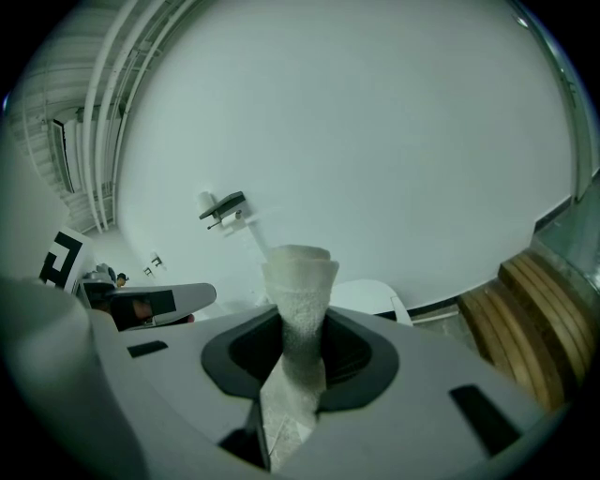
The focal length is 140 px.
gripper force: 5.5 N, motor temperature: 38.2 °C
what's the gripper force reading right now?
the gripper force is 5.5 N.

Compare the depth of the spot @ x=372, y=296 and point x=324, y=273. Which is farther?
I think the spot @ x=372, y=296.

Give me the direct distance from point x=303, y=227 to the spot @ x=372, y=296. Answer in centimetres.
Roughly 40.4 centimetres in a straight line.

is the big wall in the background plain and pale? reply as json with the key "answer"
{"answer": "yes"}

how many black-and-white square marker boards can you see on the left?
there's one.

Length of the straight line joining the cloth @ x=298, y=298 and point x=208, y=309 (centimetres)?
Straight line: 98.9 centimetres.

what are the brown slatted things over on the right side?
wooden steps

